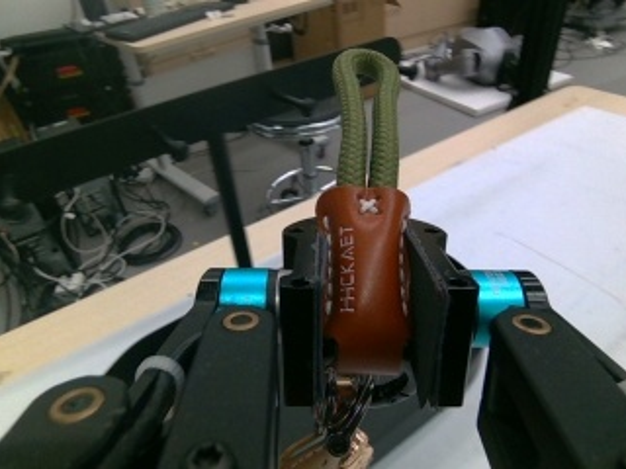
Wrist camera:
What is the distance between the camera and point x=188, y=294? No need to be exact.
About 16 inches.
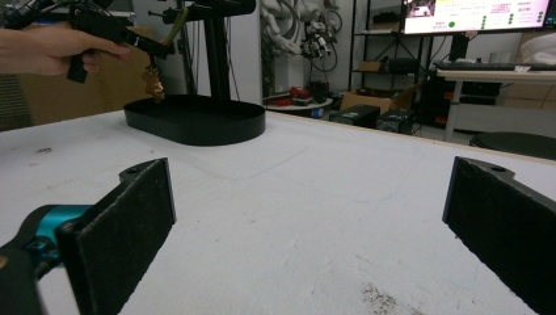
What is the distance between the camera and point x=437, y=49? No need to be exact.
About 104 inches.
